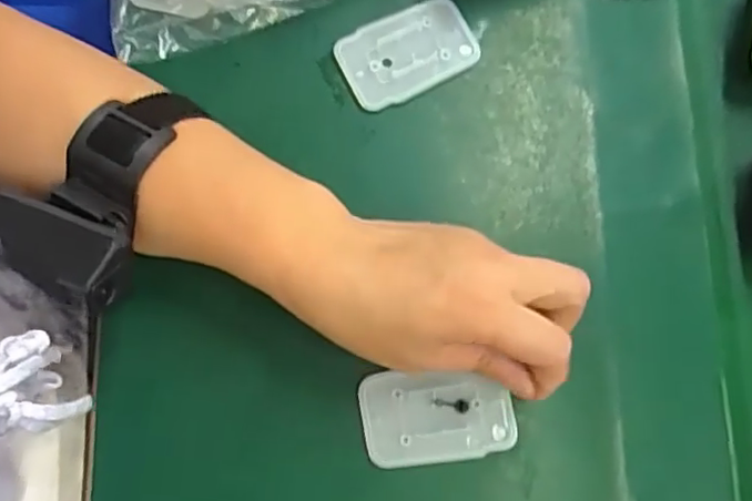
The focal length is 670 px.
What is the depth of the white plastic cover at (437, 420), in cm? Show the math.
Endpoints: (361, 423), (513, 406)
True span ≈ 7.1 cm
Span in pixels = sqrt((513 - 361)^2 + (423 - 406)^2) = 153 px
Depth = focal length * true span / span in pixels = 670 * 7.1 / 153 = 31.1 cm
